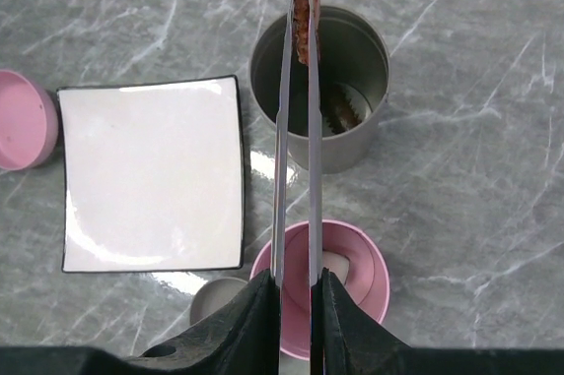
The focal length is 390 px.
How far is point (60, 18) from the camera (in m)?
0.469
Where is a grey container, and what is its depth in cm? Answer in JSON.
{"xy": [354, 51], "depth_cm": 32.4}
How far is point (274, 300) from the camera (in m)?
0.121
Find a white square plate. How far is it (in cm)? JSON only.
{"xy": [155, 152], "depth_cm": 44.6}
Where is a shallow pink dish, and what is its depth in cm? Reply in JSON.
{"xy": [23, 127], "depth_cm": 46.4}
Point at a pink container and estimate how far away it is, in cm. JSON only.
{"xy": [367, 284], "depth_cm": 43.3}
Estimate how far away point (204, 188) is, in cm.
43.9
